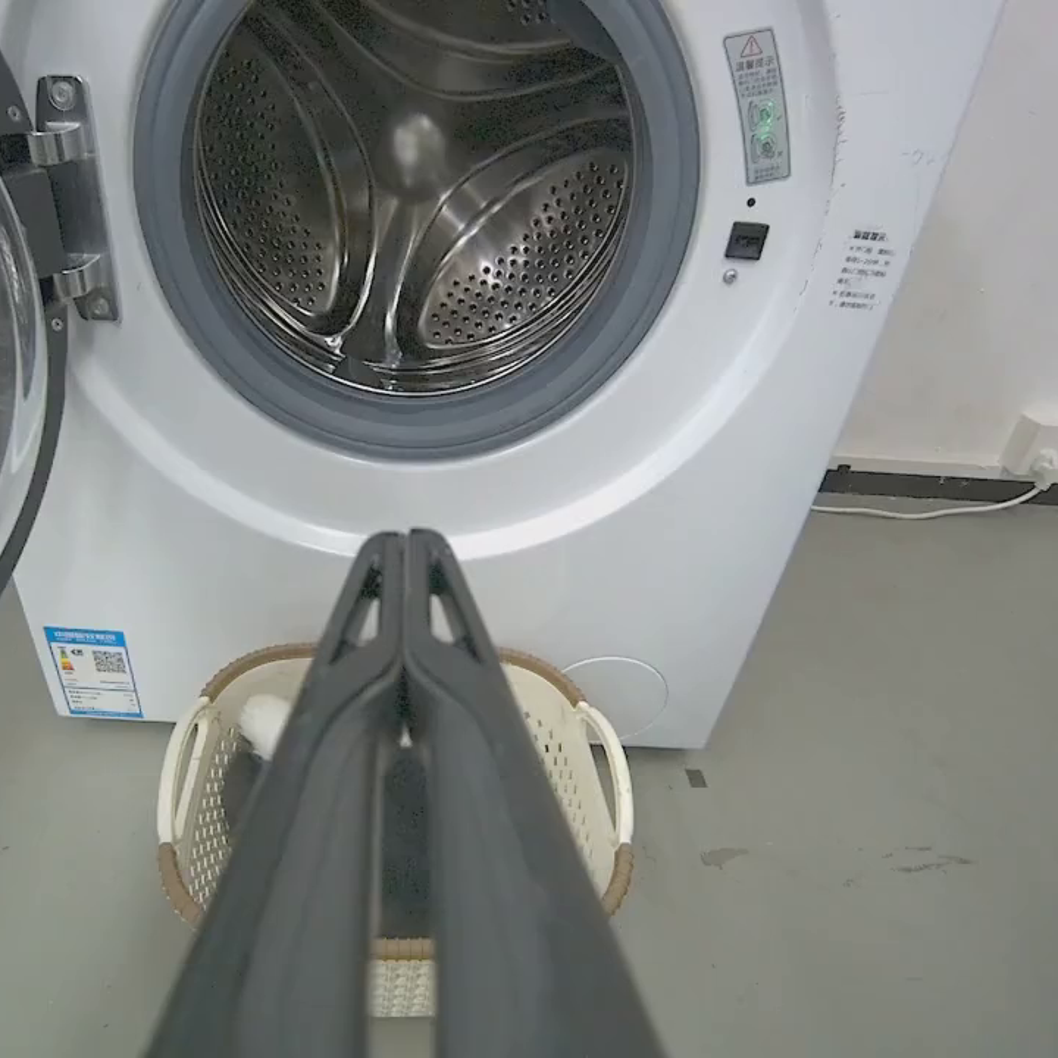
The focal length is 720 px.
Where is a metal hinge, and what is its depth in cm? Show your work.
Position in the image: (72, 252)
Endpoints: (40, 78), (73, 304)
Apparent size = √((73 − 40)² + (304 − 78)²) = 228 px
Real size ≈ 12.5 cm
Depth = focal length × real size ÷ apparent size = 720 × 12.5 ÷ 228 = 39.5 cm
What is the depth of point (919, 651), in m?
0.843
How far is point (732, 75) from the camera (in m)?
0.385
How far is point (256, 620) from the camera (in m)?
0.582
